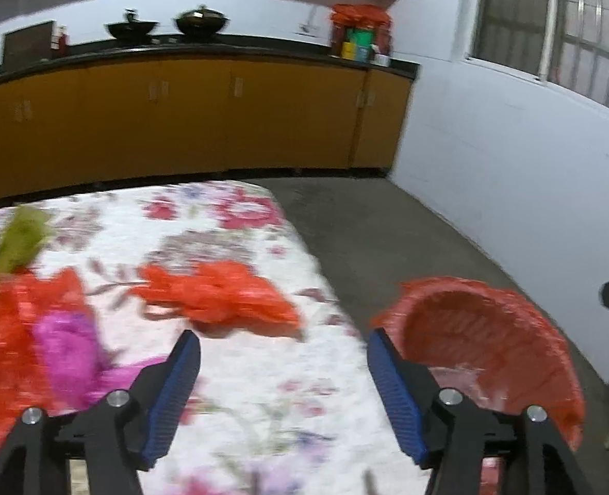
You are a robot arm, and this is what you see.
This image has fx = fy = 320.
What's the distance from my viewpoint to the floral-covered table at 266,385? A rough figure will do.

Looks like 23 centimeters.

Could you estimate how far the magenta bag at 68,349 is from the camera? A rough figure will do.

16 centimeters.

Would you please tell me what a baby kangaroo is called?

A baby kangaroo is called a joey.

What's the distance to the green scrap at 21,240 from the camera position? A rough figure will do.

About 20 centimeters.

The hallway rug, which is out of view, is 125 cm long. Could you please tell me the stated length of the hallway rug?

125 cm

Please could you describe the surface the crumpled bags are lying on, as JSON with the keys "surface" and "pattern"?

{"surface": "table", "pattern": "floral on white"}

What's the range from the camera to the orange bag at 220,297? A rough figure will do.

Maybe 26 centimeters.

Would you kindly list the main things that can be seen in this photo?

In view are a table with a floral cover, crumpled plastic bags, a lined bin, cabinets with a dark countertop, a barred window and two gripper fingers.

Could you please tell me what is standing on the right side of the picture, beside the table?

A bin with a reddish liner

